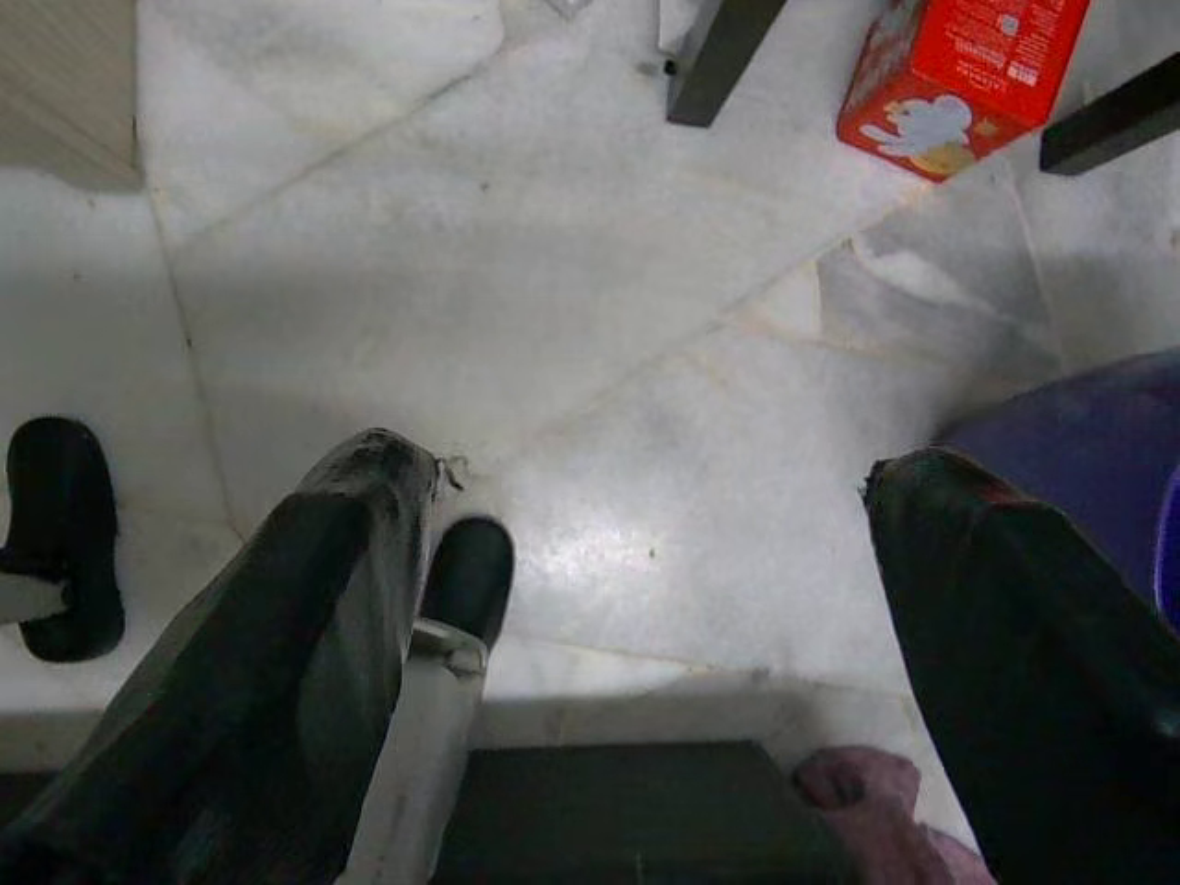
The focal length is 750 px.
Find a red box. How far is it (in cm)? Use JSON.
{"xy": [955, 78], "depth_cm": 53.7}
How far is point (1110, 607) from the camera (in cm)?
6.3
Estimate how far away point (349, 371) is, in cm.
61.2
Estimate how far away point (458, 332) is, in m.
0.620
